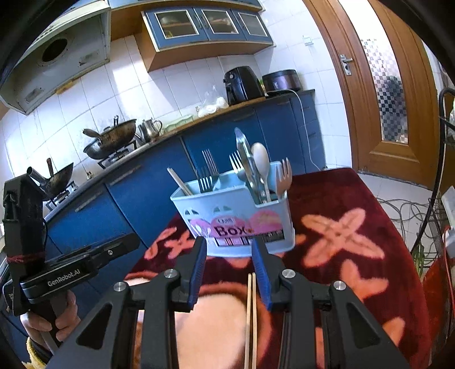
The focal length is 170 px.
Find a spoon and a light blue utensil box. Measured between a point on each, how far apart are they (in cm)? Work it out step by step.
Spoon: at (259, 151), depth ~ 26.4 cm
Light blue utensil box: at (226, 215), depth ~ 26.6 cm
Difference in the image plane ~ 11.3 cm
Depth difference = 26.6 - 26.4 = 0.2 cm
Total distance = sqrt(difference in the image plane**2 + depth difference**2) = sqrt(11.3**2 + 0.2**2) = 11.3 cm
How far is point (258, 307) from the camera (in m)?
0.202
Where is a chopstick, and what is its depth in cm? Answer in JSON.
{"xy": [173, 173], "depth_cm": 32.2}
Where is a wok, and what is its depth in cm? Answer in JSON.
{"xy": [106, 142], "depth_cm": 63.2}
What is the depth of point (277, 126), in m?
1.027
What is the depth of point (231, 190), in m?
0.242
